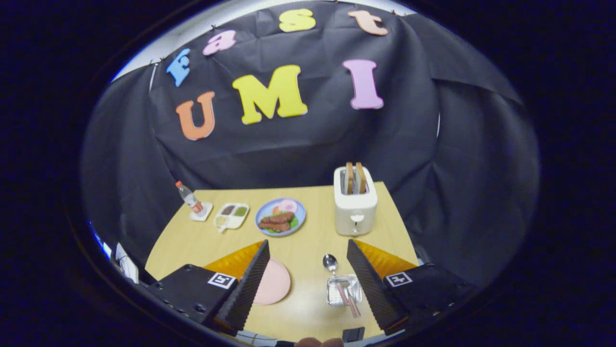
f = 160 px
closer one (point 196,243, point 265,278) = point 265,278
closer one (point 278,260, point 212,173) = point 278,260
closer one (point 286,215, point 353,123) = point 286,215
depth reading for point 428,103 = 522 mm
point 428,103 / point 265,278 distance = 1066 mm
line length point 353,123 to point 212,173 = 874 mm
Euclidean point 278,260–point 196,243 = 380 mm
